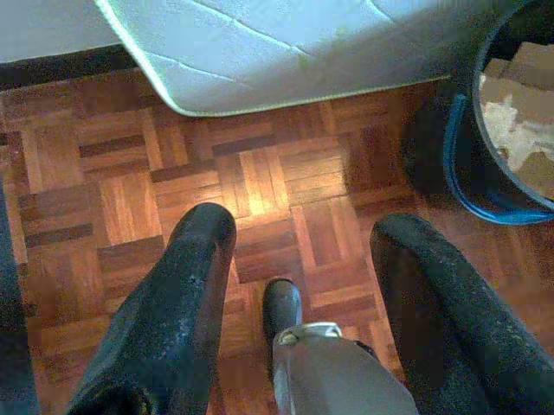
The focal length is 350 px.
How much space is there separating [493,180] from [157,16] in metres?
0.435

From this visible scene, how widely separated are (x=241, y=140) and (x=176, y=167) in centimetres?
13.3

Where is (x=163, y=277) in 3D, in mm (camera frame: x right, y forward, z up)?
(-21, 66, -12)

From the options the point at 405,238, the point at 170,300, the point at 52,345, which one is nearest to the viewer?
the point at 170,300

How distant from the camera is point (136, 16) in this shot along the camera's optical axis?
0.372 metres

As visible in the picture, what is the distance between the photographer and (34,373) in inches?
25.57

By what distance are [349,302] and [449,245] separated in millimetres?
602

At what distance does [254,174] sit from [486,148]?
392mm

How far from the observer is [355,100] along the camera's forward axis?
0.672 metres

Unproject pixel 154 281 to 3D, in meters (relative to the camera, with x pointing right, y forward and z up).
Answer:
(-0.023, 0.065, -0.013)

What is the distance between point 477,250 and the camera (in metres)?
0.674

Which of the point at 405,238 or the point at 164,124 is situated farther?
the point at 164,124

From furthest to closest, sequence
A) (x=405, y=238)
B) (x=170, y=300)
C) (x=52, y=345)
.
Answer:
1. (x=52, y=345)
2. (x=405, y=238)
3. (x=170, y=300)

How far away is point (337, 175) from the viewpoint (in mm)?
670

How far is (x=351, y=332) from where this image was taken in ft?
2.138

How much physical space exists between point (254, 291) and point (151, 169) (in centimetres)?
30.2

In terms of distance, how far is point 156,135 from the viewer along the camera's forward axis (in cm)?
67.3

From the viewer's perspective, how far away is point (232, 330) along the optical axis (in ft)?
2.153

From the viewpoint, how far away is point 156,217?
2.176 ft

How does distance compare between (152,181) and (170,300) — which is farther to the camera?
(152,181)

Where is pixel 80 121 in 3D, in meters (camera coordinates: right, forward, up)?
(-0.384, 0.684, 0.176)

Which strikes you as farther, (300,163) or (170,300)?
(300,163)

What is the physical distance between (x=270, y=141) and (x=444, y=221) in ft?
1.210
